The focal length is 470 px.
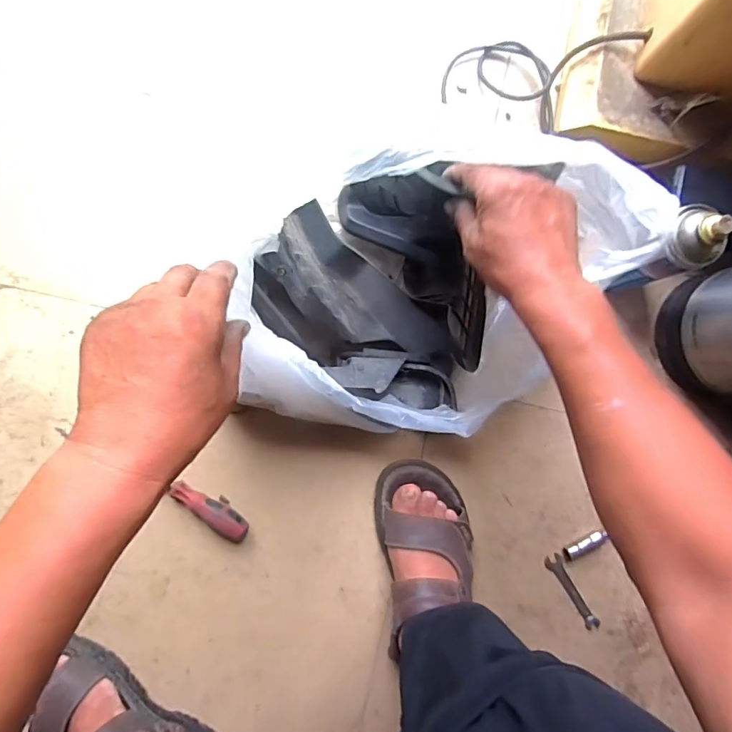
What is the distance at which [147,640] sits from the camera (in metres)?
0.587

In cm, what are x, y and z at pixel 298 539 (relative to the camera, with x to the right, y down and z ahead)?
(-8.9, 22.9, 60.3)

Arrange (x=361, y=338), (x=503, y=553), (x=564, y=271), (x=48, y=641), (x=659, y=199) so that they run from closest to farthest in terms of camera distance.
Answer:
(x=48, y=641) < (x=564, y=271) < (x=659, y=199) < (x=361, y=338) < (x=503, y=553)

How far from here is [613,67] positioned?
1.983ft

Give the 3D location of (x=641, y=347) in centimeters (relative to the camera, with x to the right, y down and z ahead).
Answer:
(37.6, -2.3, 65.2)

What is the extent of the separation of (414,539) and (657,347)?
42.2cm

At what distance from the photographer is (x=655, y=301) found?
655 millimetres

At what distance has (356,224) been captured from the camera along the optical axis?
0.599 metres

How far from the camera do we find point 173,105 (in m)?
0.620

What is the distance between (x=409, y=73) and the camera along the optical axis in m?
0.636

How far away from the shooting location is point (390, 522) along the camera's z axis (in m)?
0.583

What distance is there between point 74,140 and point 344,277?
38.2 centimetres

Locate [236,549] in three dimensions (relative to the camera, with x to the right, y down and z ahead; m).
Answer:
(-0.166, 0.237, 0.592)

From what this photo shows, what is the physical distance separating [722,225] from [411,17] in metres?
0.513

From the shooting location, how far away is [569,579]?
633 mm

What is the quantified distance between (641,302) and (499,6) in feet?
1.495

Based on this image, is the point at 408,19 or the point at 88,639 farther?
the point at 408,19

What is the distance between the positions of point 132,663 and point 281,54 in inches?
32.08

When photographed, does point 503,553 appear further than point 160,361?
Yes

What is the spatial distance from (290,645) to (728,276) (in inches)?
28.20

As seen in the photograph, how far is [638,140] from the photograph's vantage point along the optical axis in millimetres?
602

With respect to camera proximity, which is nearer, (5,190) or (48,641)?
(48,641)

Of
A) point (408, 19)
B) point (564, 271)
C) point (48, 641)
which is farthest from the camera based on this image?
point (408, 19)
